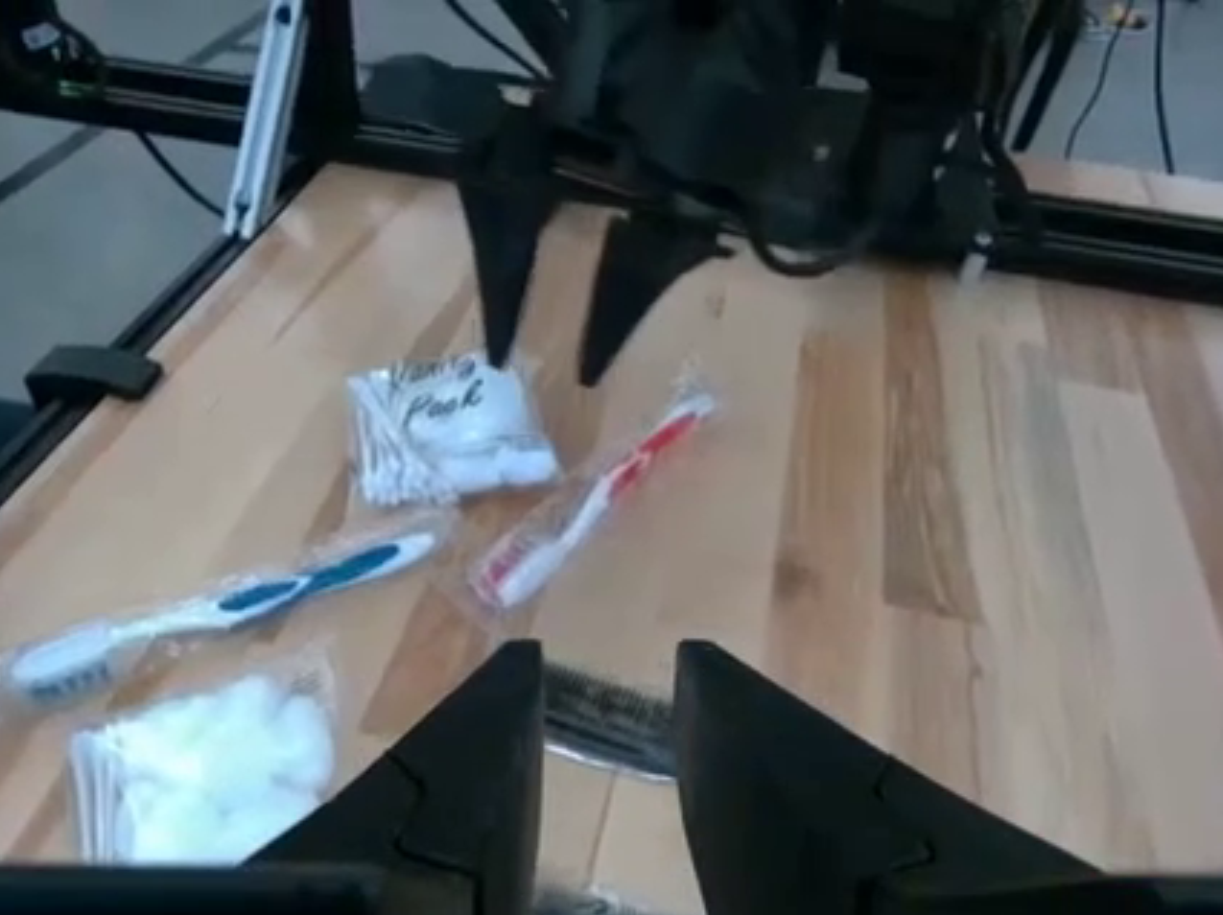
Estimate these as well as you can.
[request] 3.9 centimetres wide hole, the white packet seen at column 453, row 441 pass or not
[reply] no
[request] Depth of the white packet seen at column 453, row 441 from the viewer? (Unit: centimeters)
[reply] 39.4 centimetres
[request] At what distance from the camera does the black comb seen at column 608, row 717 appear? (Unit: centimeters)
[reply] 32.7 centimetres
